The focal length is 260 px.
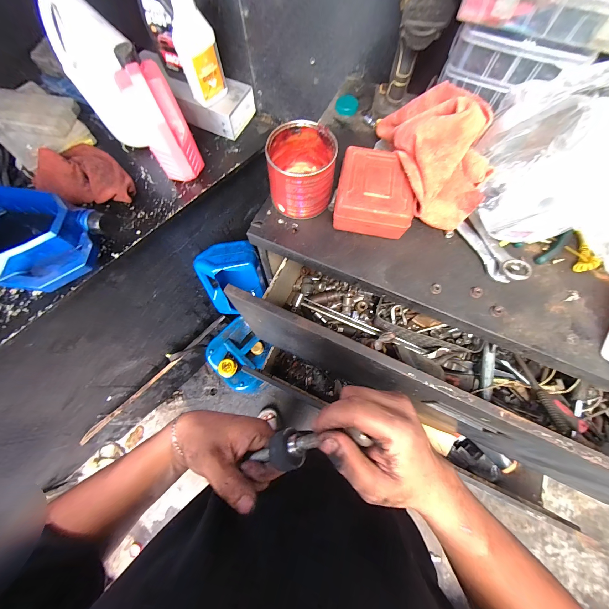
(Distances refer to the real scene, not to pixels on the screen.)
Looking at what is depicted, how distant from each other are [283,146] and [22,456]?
1345 mm

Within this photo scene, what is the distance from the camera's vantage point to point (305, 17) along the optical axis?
0.52 metres

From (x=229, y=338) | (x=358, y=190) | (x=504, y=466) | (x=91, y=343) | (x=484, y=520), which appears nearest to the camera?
(x=484, y=520)

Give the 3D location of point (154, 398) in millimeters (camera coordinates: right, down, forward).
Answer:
(-718, 452, 1238)

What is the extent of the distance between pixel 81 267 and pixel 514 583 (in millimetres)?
787

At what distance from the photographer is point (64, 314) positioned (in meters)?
0.66

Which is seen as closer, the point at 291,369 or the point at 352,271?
the point at 352,271

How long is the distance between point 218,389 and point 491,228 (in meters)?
1.35

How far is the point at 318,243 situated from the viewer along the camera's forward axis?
1.362ft

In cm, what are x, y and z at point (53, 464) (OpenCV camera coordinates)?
(-101.0, 64.3, 103.8)

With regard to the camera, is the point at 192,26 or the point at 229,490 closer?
the point at 229,490

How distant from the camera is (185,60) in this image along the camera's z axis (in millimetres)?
587

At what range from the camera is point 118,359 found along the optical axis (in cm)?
94.0

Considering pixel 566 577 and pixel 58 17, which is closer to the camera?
pixel 58 17

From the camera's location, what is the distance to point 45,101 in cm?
68.0

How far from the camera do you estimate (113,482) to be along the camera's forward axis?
27.9cm

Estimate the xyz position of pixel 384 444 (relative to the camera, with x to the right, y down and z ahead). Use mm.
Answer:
(62, 109, 201)

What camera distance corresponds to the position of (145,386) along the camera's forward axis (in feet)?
3.80

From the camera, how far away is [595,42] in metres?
0.28

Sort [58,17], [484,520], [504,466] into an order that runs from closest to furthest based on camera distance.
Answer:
[484,520] < [58,17] < [504,466]

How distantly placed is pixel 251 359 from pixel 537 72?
42.21 inches

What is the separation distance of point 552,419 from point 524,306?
0.33m

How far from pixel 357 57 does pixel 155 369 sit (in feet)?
4.30
